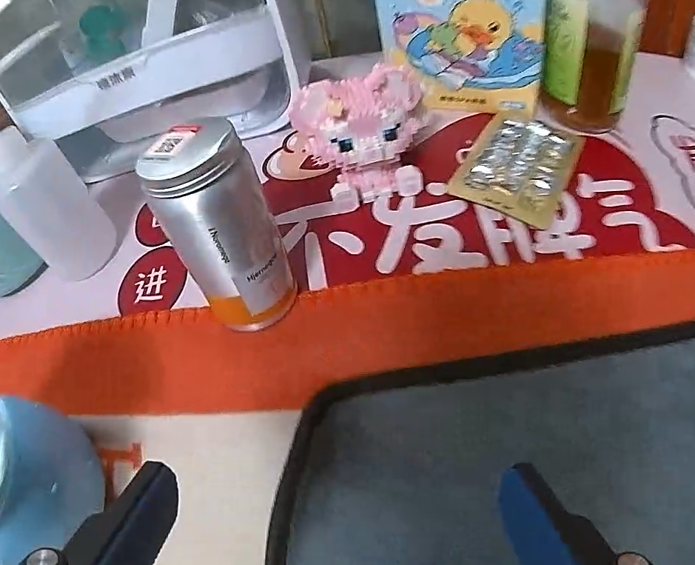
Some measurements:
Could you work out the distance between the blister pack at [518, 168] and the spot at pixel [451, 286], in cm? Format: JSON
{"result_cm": 11.3}

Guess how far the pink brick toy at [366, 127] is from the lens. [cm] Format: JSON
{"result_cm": 26.5}

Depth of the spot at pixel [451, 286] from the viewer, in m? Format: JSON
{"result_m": 0.259}

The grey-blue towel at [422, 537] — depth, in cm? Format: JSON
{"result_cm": 17.4}

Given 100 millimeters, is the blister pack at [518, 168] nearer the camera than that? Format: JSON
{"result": false}

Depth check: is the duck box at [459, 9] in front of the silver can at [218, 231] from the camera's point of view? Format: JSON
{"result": false}

